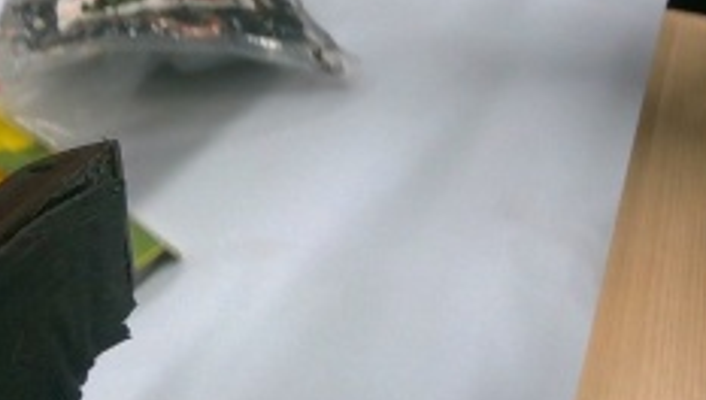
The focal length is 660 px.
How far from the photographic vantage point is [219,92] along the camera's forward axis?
34.3cm

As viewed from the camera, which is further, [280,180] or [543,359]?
[280,180]

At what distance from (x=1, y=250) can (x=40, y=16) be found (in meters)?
0.310

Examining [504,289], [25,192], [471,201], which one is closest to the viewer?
[25,192]

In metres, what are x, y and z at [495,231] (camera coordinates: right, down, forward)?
(0.058, 0.013, 0.268)

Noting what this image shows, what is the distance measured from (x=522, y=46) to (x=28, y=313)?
354 mm

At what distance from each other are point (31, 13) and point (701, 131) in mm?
362

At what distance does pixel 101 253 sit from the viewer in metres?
0.083

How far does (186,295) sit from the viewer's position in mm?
243

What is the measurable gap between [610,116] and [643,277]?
0.303 feet

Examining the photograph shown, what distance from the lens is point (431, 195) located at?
0.284 m

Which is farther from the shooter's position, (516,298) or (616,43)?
(616,43)

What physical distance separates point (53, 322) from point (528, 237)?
217 millimetres

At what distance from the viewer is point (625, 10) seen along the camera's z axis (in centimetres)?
41.8

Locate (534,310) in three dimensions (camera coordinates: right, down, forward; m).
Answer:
(0.066, 0.040, 0.239)

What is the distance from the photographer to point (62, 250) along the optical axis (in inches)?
2.97

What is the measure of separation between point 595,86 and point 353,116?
0.135 m

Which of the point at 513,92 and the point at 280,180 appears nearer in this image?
the point at 280,180

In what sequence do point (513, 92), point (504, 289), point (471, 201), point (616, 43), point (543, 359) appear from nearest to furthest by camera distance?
point (543, 359)
point (504, 289)
point (471, 201)
point (513, 92)
point (616, 43)

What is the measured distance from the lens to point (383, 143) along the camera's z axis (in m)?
0.311

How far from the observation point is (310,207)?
0.278 m

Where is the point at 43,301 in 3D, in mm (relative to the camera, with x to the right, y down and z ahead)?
(-33, 11, 73)

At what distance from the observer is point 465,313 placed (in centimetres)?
23.8
